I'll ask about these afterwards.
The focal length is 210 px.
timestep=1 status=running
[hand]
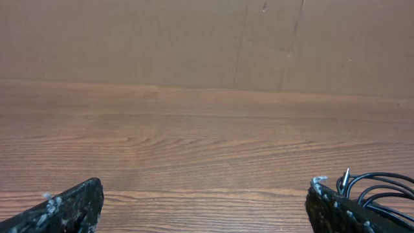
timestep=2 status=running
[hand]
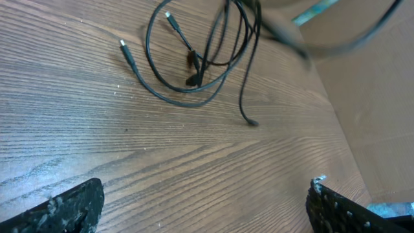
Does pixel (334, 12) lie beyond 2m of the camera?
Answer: No.
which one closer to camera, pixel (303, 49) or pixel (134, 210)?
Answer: pixel (134, 210)
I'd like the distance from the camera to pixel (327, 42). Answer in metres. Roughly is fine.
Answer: 0.91
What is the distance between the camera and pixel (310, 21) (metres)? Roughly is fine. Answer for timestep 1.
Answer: 0.56
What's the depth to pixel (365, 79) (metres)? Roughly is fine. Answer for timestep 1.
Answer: 0.66
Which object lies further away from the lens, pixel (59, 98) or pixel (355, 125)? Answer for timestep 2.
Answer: pixel (355, 125)
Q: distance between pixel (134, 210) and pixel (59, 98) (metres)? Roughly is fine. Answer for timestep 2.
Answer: 0.13
